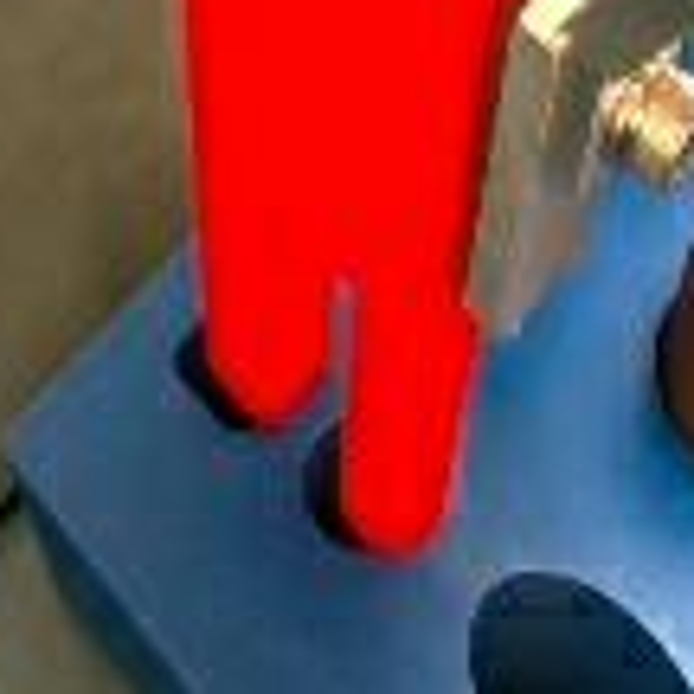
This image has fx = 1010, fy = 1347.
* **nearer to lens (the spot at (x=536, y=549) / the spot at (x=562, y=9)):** the spot at (x=562, y=9)
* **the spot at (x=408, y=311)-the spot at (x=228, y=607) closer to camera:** the spot at (x=408, y=311)
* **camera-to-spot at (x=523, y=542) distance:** 188 millimeters
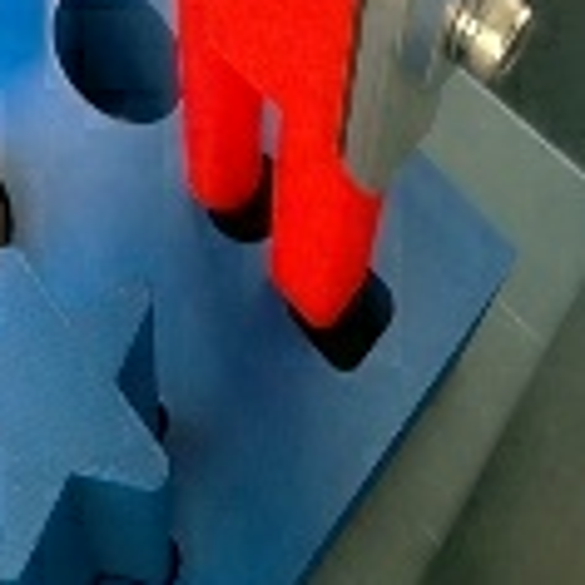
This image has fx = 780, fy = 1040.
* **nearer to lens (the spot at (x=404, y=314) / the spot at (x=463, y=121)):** the spot at (x=404, y=314)
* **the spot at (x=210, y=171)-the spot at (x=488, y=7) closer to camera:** the spot at (x=488, y=7)
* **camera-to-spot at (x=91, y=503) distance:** 133 millimeters
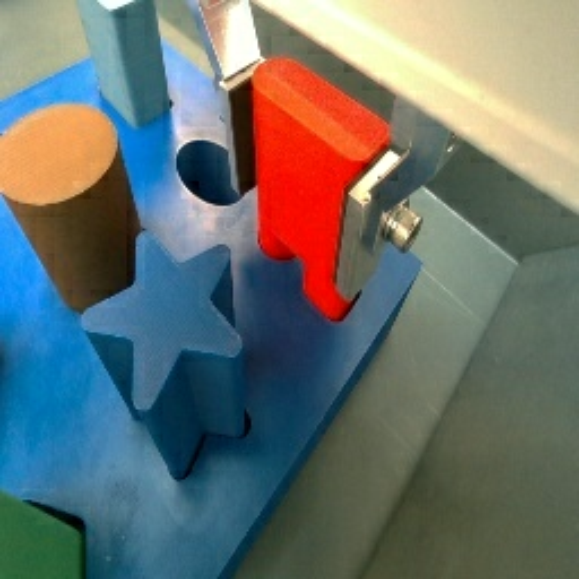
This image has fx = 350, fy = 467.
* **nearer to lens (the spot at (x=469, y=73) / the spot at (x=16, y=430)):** the spot at (x=469, y=73)
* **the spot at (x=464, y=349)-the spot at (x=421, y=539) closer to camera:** the spot at (x=421, y=539)
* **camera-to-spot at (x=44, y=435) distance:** 126 millimeters
